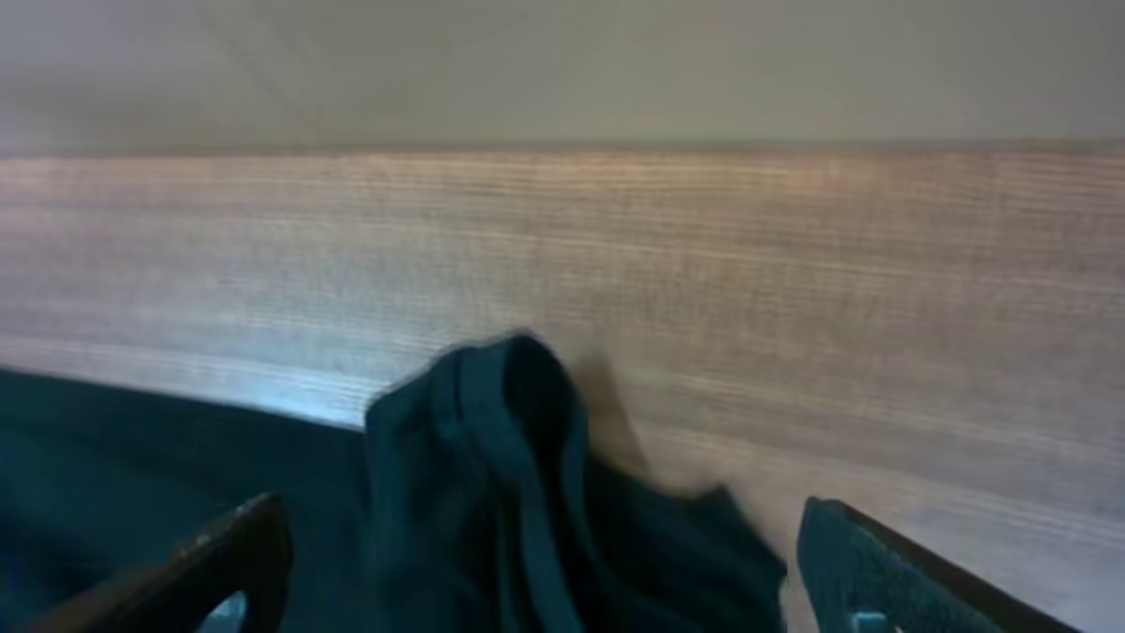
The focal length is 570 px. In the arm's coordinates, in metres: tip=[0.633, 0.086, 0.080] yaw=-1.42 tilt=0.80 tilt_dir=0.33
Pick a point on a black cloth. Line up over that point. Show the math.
Black cloth: pixel (470, 530)
Spot straight below the gripper: (607, 524)
Offset right in the image ≈ -0.037 m
Offset up in the image ≈ -0.003 m
Image right, in the arm's axes = (cos(yaw), sin(yaw)) = (cos(-1.42), sin(-1.42)) = (0.150, -0.989)
Image up, in the arm's axes = (-sin(yaw), cos(yaw)) = (0.989, 0.150)
Move = offset right · image right + offset up · image up = -0.037 · (0.150, -0.989) + (-0.003) · (0.989, 0.150) = (-0.009, 0.036) m
Target = tip + move = (0.633, 0.086) + (-0.009, 0.036) = (0.624, 0.122) m
Distance to move = √((-0.009)² + 0.036²) = 0.037 m
Lined up already (within 0.02 m)? 0.037 ≥ 0.02, so no
